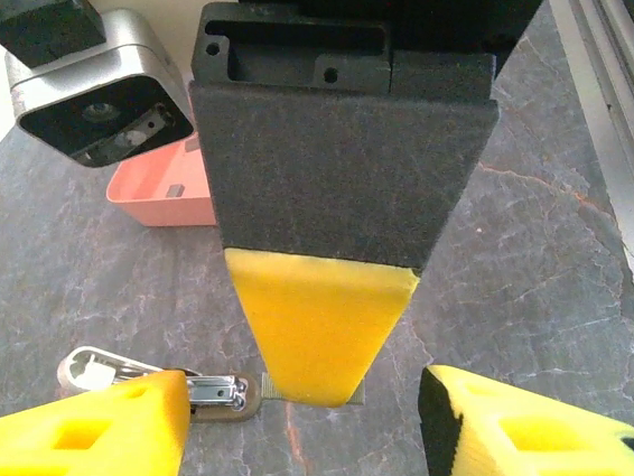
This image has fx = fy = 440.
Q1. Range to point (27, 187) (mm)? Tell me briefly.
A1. Point (27, 187) sits about 501 millimetres away.

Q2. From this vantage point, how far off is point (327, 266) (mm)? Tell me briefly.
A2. Approximately 77 millimetres.

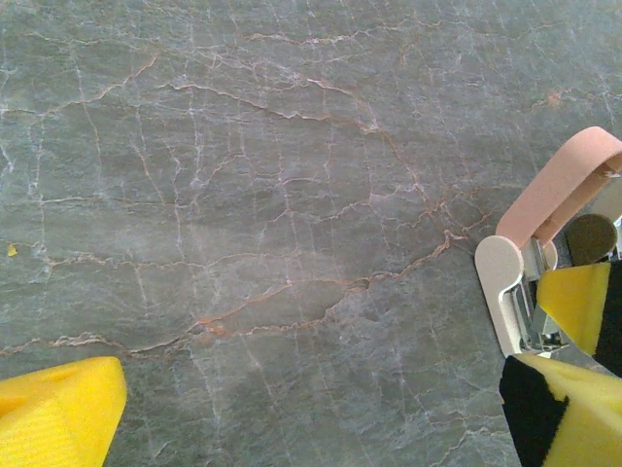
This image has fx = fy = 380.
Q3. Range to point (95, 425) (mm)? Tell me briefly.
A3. Point (95, 425) sits about 84 millimetres away.

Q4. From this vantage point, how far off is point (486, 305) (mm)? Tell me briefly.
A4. Approximately 189 millimetres.

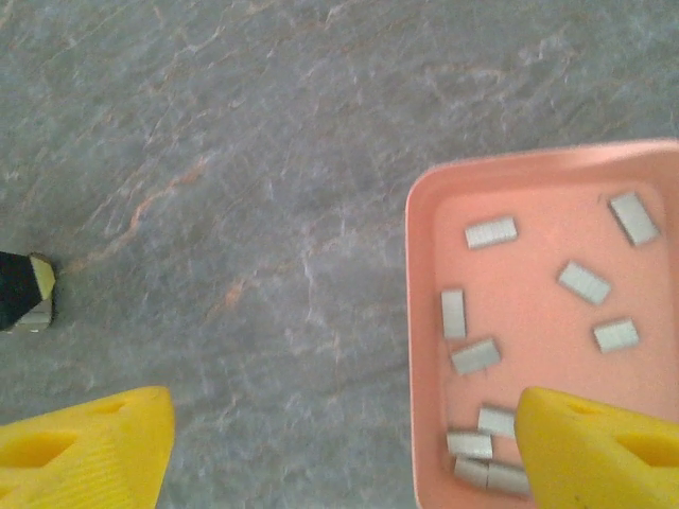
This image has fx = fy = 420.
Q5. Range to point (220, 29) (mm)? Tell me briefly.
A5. Point (220, 29) sits about 318 millimetres away.

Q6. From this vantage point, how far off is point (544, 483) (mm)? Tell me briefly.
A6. Approximately 82 millimetres.

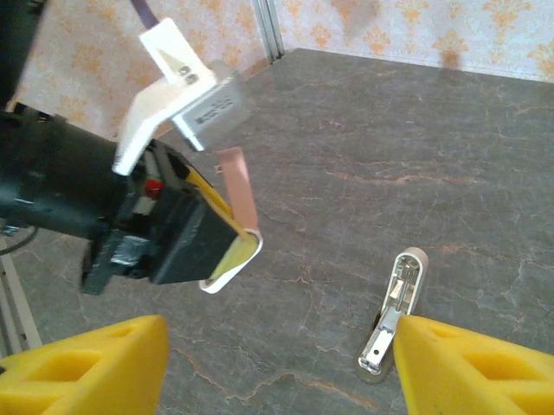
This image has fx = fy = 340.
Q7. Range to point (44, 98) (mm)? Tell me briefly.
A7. Point (44, 98) sits about 575 millimetres away.

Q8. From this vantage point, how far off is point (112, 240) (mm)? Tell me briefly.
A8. Approximately 157 millimetres.

